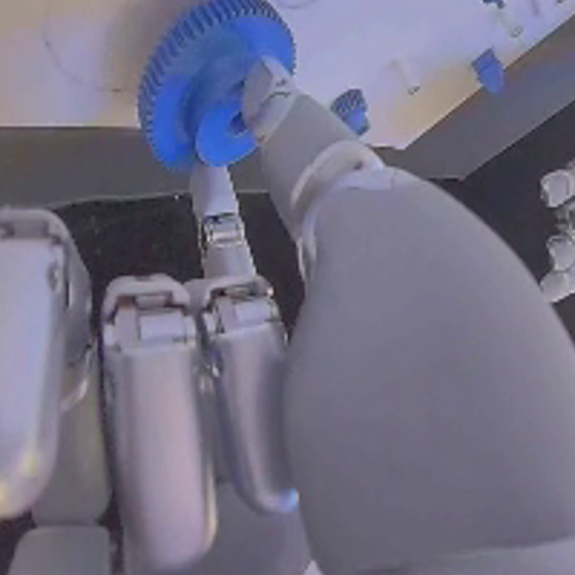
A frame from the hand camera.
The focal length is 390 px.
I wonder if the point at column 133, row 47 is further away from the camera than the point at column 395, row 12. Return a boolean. False
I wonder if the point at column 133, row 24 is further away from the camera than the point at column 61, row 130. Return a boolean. False
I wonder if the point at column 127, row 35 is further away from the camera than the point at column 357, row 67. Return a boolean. False
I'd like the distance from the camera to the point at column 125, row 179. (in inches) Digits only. 8.6
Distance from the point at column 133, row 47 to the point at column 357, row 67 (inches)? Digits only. 5.1
